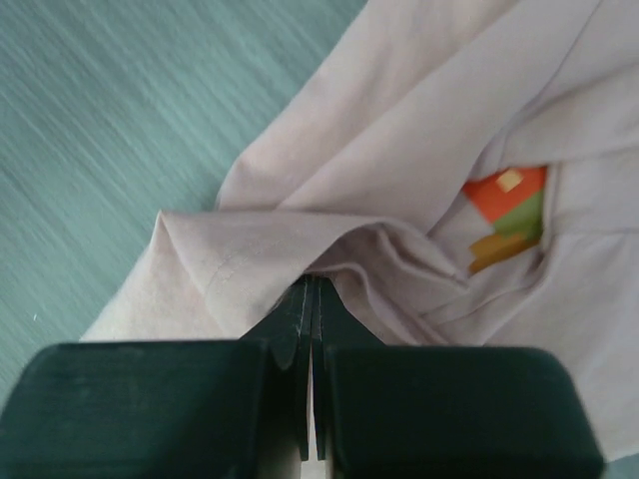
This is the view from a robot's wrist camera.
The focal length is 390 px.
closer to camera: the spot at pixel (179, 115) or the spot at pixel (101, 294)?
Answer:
the spot at pixel (179, 115)
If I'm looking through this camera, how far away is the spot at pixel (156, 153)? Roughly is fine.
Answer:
20 cm
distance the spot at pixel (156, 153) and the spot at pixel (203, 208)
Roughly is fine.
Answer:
4 cm
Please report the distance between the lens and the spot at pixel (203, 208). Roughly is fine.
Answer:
20 cm
